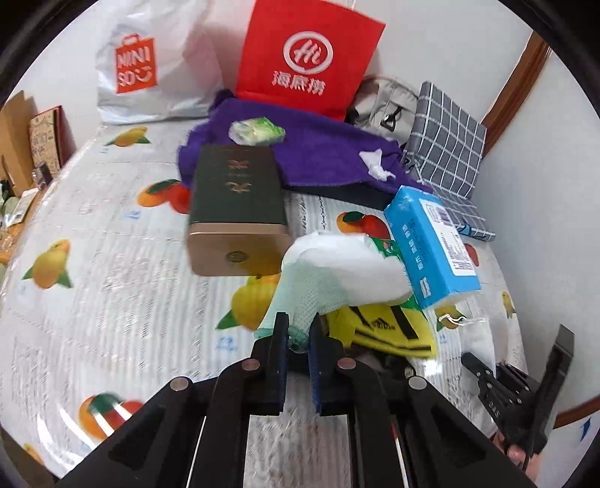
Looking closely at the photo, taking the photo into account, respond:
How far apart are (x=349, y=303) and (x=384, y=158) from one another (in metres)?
0.357

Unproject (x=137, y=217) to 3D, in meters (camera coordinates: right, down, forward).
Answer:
(-0.172, -0.047, 0.204)

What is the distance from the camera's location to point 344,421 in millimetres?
161

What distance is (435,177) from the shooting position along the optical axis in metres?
0.420

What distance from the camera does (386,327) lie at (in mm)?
156

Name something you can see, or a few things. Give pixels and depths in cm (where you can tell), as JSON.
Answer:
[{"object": "white plastic bag", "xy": [149, 63]}, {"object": "dark green box", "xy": [237, 202], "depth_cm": 17.1}, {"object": "purple towel", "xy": [318, 151], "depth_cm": 35.6}, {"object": "red paper bag", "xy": [308, 56]}]

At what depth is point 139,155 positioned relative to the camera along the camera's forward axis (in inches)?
9.86

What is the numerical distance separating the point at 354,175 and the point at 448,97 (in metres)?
0.315

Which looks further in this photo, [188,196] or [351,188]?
[351,188]

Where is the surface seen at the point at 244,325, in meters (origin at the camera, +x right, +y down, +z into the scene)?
(-0.043, 0.054, 0.185)

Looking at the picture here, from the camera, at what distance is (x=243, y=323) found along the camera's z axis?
0.185m

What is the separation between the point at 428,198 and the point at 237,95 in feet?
1.236

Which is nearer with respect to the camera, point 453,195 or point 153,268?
point 153,268

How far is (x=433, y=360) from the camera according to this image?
0.703ft

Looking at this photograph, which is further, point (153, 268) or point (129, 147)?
point (129, 147)

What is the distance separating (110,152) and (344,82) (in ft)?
1.370

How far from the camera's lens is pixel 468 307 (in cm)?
28.0

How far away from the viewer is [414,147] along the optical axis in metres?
0.364
